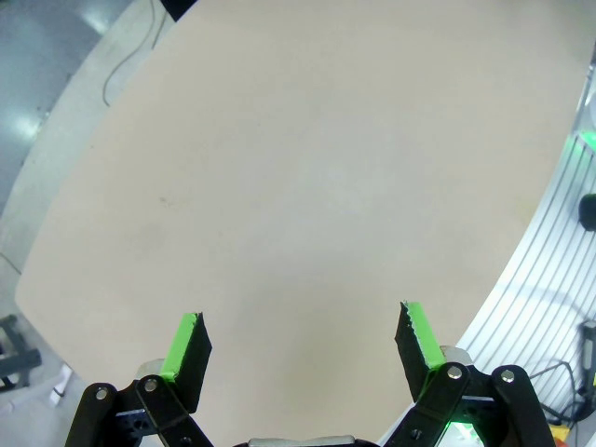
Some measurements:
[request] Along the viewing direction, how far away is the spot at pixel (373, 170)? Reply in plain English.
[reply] Estimated at 16.3 inches.
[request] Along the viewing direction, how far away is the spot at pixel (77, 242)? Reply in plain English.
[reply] Estimated at 16.9 inches.
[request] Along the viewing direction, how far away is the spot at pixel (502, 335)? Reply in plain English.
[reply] Estimated at 21.1 inches.
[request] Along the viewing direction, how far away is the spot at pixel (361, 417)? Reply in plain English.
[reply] Estimated at 15.9 inches.
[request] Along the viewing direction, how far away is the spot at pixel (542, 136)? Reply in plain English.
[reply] Estimated at 16.0 inches.
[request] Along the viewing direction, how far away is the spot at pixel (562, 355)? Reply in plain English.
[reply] Estimated at 20.6 inches.
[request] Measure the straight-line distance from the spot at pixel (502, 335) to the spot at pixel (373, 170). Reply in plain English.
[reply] They're about 16.5 inches apart.
